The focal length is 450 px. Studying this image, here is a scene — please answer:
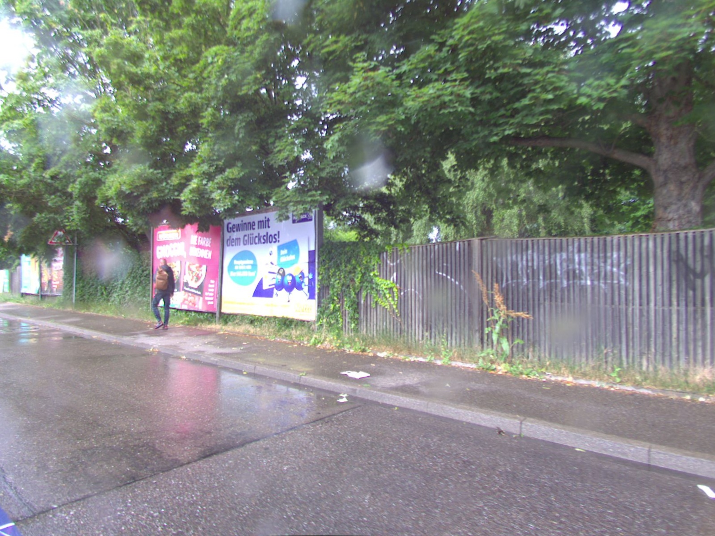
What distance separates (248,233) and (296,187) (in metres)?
3.34

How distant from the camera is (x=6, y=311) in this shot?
18.7 meters

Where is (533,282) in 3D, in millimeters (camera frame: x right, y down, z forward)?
(2687, 215, 7075)

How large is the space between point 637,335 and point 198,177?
7.67 m

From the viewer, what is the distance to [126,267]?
620 inches

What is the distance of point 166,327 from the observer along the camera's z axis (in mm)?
10695

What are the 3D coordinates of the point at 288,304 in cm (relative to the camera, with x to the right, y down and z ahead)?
(-160, 81, 1020)

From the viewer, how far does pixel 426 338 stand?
8120 mm

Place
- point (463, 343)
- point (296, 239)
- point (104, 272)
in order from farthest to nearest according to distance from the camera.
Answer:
point (104, 272)
point (296, 239)
point (463, 343)

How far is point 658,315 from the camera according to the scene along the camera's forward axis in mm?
6118

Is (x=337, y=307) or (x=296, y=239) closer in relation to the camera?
(x=337, y=307)

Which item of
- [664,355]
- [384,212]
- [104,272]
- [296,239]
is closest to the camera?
[664,355]

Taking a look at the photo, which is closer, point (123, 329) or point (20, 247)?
point (123, 329)

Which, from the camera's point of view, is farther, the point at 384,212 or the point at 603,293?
the point at 384,212

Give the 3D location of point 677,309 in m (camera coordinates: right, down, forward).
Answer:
(4.04, 0.51, 6.01)

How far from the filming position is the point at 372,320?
8881mm

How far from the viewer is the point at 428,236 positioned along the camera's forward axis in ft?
98.8

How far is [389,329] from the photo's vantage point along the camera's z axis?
331 inches

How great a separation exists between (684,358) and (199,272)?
36.0 feet

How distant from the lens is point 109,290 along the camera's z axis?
637 inches

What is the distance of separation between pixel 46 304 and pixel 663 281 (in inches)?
909

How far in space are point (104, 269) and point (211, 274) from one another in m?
7.39

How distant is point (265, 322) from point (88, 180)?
8.17m
